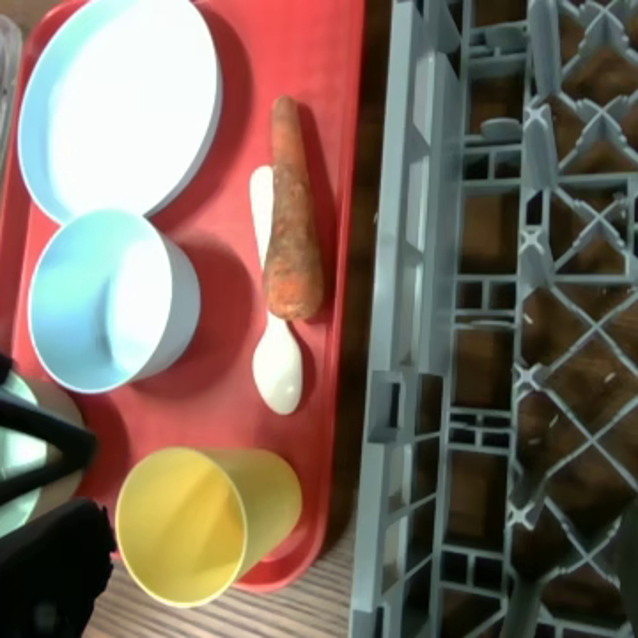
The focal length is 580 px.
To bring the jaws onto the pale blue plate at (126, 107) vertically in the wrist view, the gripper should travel 0.037 m up.
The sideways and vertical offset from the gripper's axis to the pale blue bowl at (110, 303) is 0.180 m left and 0.090 m down.
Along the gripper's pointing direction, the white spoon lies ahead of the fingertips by 0.235 m.
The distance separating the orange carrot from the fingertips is 0.270 m.
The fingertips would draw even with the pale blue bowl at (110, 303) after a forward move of 0.305 m.
